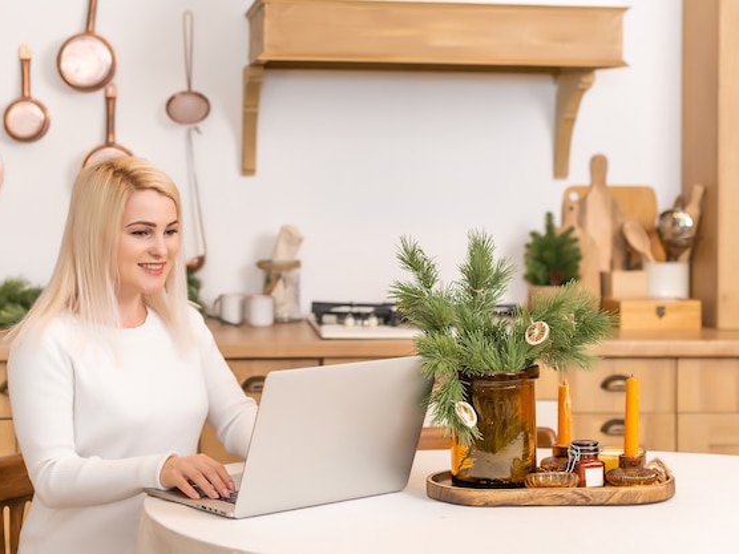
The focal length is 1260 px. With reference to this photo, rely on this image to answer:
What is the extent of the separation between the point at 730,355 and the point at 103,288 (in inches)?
72.5

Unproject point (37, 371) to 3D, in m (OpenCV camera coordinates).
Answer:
(-0.51, 0.15, 1.94)

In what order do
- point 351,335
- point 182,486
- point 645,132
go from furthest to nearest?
point 645,132 → point 351,335 → point 182,486

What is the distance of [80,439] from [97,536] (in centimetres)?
16

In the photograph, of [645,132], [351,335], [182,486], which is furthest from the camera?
[645,132]

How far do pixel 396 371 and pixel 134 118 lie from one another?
7.02ft

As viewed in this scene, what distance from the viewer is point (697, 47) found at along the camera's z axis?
12.3ft

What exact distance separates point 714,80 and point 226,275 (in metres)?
1.53

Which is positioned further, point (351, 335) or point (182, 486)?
point (351, 335)

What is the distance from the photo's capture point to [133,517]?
6.60 ft

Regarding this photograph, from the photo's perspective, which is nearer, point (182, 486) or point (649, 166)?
point (182, 486)

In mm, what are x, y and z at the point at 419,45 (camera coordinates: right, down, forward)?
(133, -619, 3361)

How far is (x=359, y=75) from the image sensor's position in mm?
3750

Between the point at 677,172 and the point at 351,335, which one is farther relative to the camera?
the point at 677,172

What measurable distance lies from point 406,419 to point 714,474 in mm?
512

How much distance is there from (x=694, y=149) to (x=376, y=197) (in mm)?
968

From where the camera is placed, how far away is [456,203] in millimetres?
3811

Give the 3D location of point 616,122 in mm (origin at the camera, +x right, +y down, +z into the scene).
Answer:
(760, -475, 3873)

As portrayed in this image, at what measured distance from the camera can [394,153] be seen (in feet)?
12.4

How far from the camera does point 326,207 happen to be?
12.4ft

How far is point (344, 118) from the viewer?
12.3 feet

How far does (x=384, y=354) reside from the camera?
10.4 feet

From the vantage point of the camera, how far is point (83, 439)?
2.02 m
